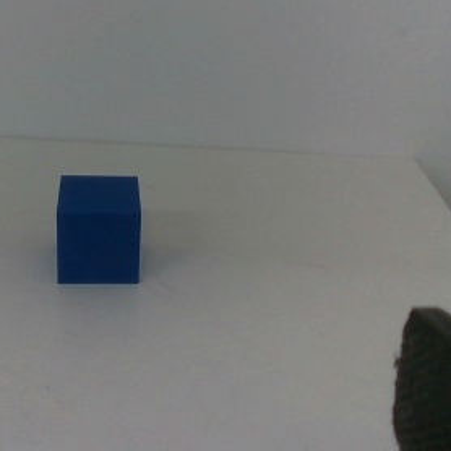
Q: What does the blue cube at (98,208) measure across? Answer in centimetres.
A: 4.9 cm
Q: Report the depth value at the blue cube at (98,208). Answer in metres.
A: 0.434 m
